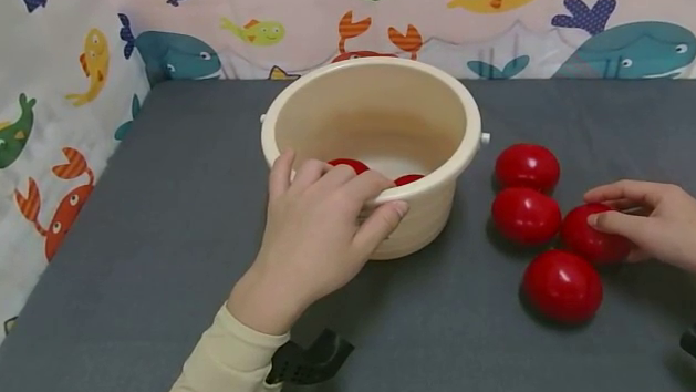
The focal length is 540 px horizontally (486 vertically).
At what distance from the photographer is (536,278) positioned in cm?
49.2

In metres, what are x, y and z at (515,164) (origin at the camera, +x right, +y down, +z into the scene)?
(0.182, -0.037, 0.572)

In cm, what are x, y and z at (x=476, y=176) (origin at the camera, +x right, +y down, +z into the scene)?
(14.8, -2.6, 61.2)

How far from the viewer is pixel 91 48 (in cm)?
62.2

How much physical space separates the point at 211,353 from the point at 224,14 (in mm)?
494

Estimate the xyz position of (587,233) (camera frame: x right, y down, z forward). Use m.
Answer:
(0.228, 0.039, 0.506)

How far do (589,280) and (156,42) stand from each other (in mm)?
652

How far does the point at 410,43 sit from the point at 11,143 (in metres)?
0.467

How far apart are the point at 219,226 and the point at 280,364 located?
0.275m

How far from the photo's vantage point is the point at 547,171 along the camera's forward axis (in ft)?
1.841

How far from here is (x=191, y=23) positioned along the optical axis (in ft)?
2.343

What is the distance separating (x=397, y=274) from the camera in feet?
1.799

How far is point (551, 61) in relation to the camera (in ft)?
2.227

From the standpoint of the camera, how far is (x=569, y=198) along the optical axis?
1.842 ft

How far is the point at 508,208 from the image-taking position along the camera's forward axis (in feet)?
1.735

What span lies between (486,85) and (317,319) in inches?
16.39

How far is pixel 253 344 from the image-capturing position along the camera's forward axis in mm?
372
